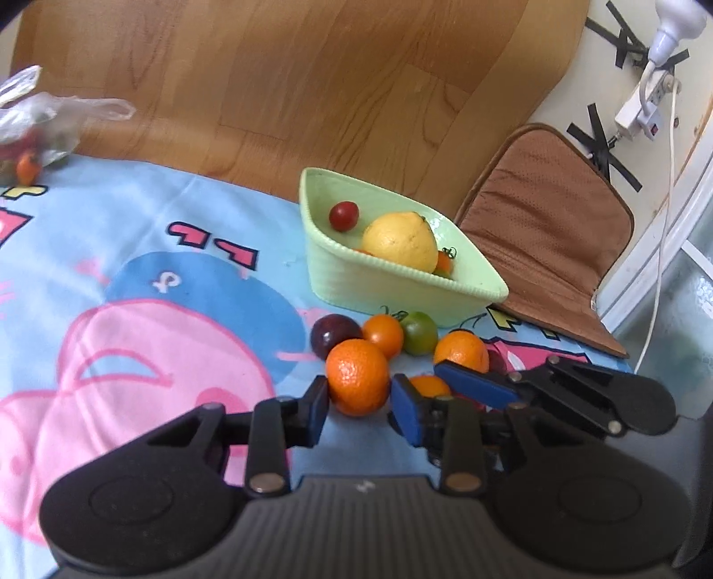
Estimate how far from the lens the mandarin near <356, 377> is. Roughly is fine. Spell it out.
Six inches.
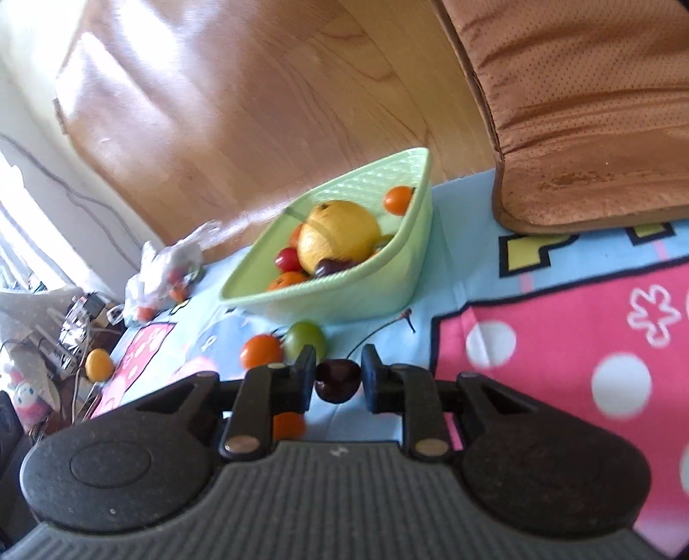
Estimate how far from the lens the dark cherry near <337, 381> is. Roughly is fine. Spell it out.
Five inches.
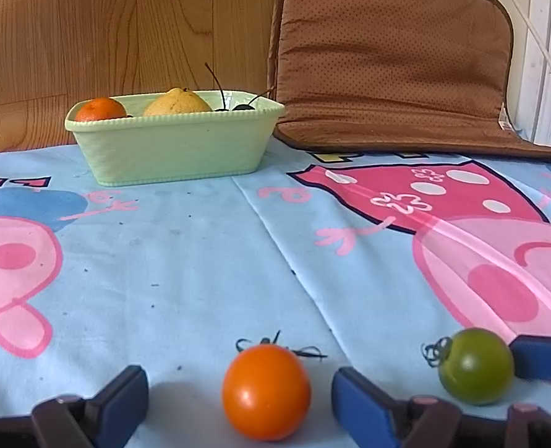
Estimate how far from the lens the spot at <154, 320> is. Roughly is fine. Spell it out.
Seven inches.
